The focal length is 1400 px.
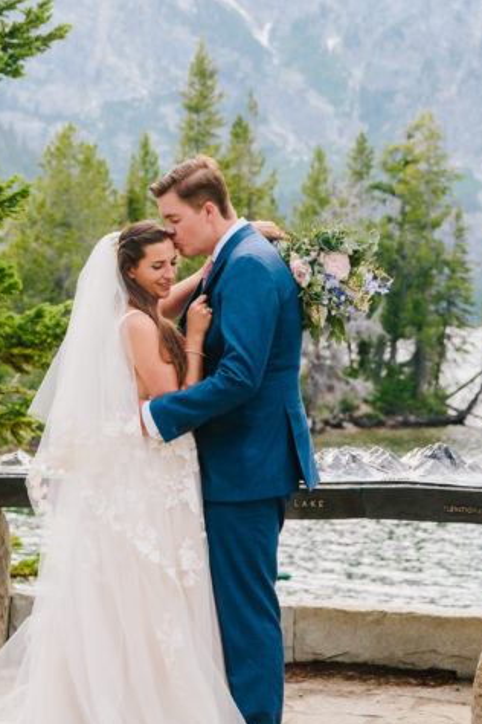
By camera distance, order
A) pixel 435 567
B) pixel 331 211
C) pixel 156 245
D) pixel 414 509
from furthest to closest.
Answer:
1. pixel 331 211
2. pixel 435 567
3. pixel 414 509
4. pixel 156 245

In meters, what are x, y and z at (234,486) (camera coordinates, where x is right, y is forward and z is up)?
(-0.02, 4.83, -0.42)

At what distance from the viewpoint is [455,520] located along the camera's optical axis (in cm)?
703

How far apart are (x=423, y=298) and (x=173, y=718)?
58718mm

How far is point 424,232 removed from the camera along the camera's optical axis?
6397 cm

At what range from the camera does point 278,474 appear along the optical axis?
4.87m

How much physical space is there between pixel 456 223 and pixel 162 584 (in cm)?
6091

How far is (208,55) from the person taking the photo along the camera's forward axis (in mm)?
67468

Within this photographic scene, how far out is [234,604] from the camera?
4833 millimetres

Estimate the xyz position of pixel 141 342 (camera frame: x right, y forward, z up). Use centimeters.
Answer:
(-34, 480, 7)

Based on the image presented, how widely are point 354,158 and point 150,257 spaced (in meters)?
60.9

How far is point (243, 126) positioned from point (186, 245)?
195ft

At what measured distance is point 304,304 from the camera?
203 inches

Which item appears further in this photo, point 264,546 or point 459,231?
point 459,231

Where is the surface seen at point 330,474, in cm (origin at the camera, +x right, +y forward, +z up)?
(45, 712, -56)

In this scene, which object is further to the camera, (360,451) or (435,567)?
(435,567)

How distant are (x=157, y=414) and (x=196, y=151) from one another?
56406 millimetres

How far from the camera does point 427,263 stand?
62.8 meters

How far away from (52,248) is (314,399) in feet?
42.8

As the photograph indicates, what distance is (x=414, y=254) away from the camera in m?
63.2

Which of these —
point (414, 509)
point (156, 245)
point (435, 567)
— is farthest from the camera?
point (435, 567)

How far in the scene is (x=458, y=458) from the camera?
7.40 metres

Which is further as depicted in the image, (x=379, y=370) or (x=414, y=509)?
(x=379, y=370)
